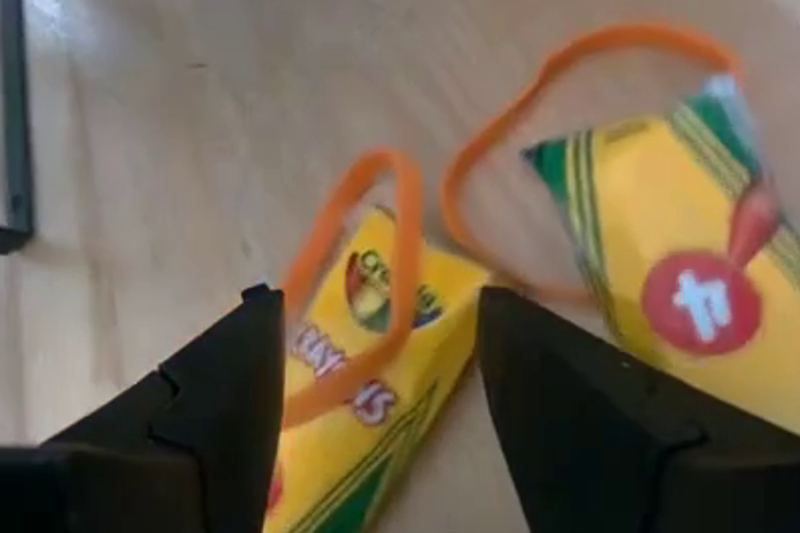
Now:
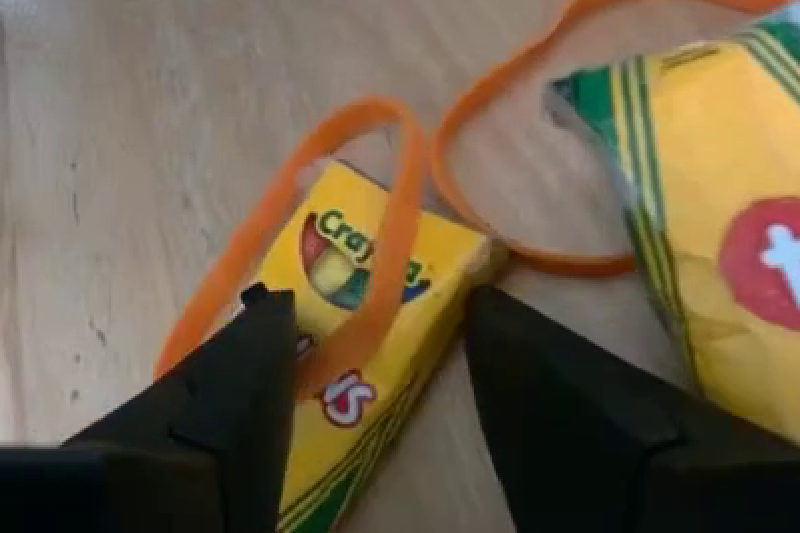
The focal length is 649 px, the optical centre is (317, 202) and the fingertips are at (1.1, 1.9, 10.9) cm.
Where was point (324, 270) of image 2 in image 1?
[363, 300]
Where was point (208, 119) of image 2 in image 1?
[256, 175]
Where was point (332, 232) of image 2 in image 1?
[370, 268]
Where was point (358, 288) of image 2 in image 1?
[386, 314]
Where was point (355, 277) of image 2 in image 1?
[385, 305]
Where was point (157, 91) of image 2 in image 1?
[212, 152]
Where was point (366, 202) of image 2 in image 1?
[393, 241]
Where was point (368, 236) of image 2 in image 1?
[393, 269]
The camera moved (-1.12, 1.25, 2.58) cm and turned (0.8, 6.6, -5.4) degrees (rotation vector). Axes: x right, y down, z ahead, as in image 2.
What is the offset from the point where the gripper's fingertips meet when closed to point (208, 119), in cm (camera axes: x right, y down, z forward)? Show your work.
Match in image 1: (256, 175)
Lens distortion: small
Corrected for the turn = (256, 175) rotated by (-0.8, -6.6, 5.4) degrees = (182, 174)
Shift in y = 174 − 119 = 55 px
Pixels from centre = 174 − 202 = -28 px
Depth = (focal length × move down − pixels from centre × move ahead) / shift = (649 × 1.25 − (-28) × 2.58) / 55 = (811.25 − (-72.24)) / 55 = 883.49 / 55 = 16.1 cm
Right of the camera = (x − centre x) × depth / focal length = (208 − 317) × 16.1 / 649 = -2.7 cm
Down from the camera = (y − centre y) × depth / focal length = (119 − 202) × 16.1 / 649 = -2.1 cm
Offset = (right, down, depth) − fingertips = (-2.7, -2.1, 16.1) − (1.1, 1.9, 10.9) = (-3.8, -4.0, 5.2) cm
Would closing now pinch that exact spot? no
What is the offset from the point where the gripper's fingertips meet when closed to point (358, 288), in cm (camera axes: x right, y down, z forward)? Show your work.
Match in image 1: (386, 314)
Lens distortion: small
Corrected for the turn = (386, 314) rotated by (-0.8, -6.6, 5.4) degrees = (300, 325)
Shift in x = 300 − 358 = -58 px
Pixels from centre = 300 − 317 = -17 px
Depth = (focal length × move right − pixels from centre × move ahead) / shift = (649 × (-1.12) − (-17) × 2.58) / (-58) = (-726.88 − (-43.86)) / (-58) = -683.02 / (-58) = 11.8 cm
Right of the camera = (x − centre x) × depth / focal length = (358 − 317) × 11.8 / 649 = 0.7 cm
Down from the camera = (y − centre y) × depth / focal length = (288 − 202) × 11.8 / 649 = 1.6 cm
Offset = (right, down, depth) − fingertips = (0.7, 1.6, 11.8) − (1.1, 1.9, 10.9) = (-0.4, -0.3, 0.9) cm
Would closing now pinch that exact spot? maybe
